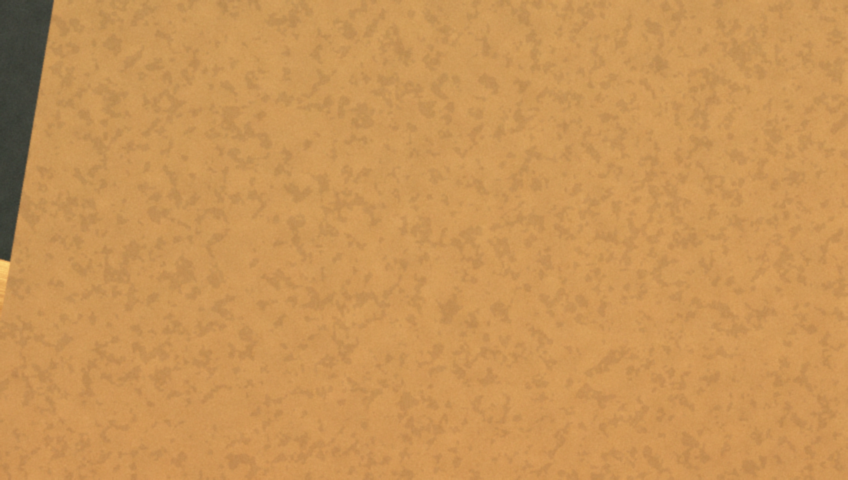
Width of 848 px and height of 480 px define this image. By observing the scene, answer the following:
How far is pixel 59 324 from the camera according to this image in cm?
28.6

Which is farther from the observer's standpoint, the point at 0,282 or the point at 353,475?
the point at 0,282

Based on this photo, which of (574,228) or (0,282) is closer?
(574,228)

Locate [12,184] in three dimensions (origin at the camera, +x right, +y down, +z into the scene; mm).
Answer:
(-732, -99, 2652)

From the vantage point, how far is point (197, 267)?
288 mm

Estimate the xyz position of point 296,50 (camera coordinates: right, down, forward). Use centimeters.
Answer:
(-2.4, -3.6, 28.5)

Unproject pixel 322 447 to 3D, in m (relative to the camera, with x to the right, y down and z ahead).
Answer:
(-0.020, 0.041, 0.297)

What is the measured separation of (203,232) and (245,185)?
0.012m

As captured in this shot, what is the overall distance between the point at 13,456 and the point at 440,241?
0.093 metres

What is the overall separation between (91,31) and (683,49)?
11.5 cm

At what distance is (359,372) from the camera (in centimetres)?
29.6

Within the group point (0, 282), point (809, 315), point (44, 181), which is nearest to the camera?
point (44, 181)

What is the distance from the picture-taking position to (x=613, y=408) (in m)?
0.304

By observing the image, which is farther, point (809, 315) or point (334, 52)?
point (809, 315)

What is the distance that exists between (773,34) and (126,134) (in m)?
0.128

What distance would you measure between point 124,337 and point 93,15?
0.062 m

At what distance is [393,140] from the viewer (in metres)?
0.290

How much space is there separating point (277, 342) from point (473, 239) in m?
0.044

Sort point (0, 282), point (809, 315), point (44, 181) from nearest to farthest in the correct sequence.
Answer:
point (44, 181), point (809, 315), point (0, 282)

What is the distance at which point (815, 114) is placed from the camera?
300 millimetres

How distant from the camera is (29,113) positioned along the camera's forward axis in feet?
8.667

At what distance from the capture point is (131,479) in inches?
11.52

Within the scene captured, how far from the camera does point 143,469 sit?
293 millimetres
